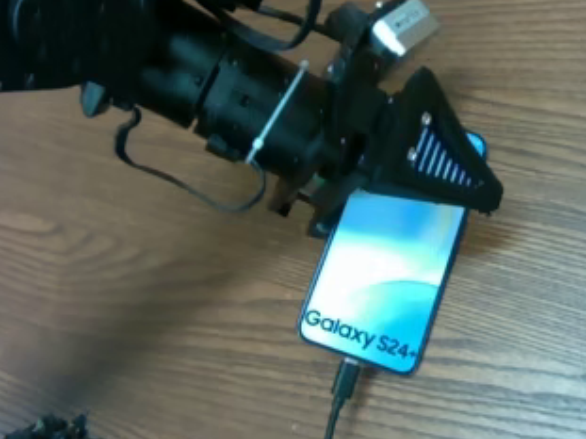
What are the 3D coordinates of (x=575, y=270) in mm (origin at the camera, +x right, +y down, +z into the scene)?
(163, 29, 332)

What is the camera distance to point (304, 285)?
0.414 metres

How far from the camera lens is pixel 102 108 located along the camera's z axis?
12.41 inches

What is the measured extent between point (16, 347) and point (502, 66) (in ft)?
1.401

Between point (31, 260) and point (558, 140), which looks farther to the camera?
point (31, 260)

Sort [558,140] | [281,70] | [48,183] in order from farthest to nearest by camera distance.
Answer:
[48,183], [558,140], [281,70]

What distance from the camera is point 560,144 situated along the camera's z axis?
0.362m

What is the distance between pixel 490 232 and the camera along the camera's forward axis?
14.32 inches

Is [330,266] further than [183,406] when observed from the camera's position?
No

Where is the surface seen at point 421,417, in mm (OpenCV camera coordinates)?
(74, 115, 345)

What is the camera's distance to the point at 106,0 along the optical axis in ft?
0.853

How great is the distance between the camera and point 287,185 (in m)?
0.327

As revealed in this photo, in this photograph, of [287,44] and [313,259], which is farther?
[313,259]

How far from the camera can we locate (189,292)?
0.456 m

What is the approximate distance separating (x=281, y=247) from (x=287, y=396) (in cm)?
10.1

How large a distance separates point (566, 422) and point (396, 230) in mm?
144

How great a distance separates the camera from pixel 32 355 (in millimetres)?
506

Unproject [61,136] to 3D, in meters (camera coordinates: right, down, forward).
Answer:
(-0.202, -0.074, 0.585)

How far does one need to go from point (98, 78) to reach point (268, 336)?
20.5 cm

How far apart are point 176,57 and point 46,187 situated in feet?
1.046

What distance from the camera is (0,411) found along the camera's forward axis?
50.2cm

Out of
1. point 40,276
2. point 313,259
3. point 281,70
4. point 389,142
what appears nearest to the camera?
point 389,142

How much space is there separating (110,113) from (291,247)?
0.235 m
